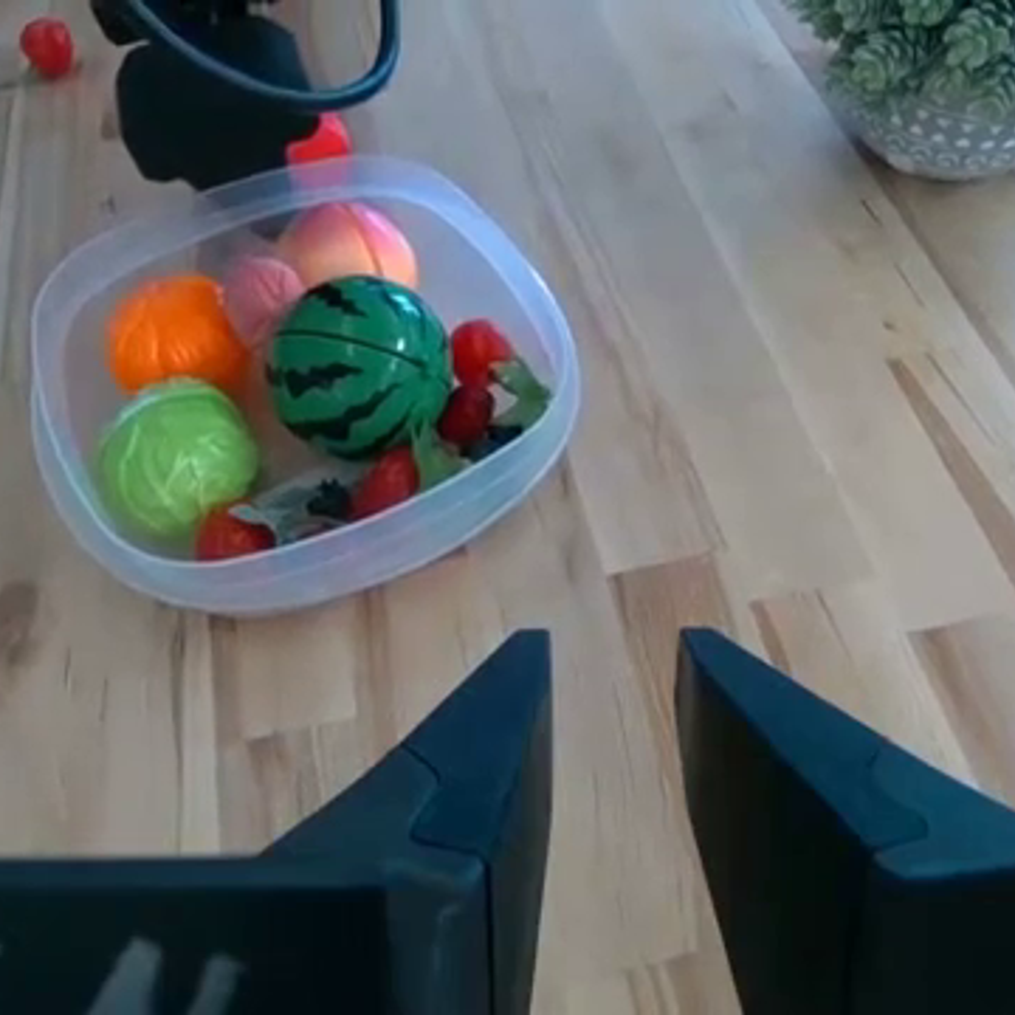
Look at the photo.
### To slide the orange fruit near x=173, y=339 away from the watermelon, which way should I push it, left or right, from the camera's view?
left

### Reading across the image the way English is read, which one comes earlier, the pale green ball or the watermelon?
the pale green ball

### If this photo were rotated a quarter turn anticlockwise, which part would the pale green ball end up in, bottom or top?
bottom

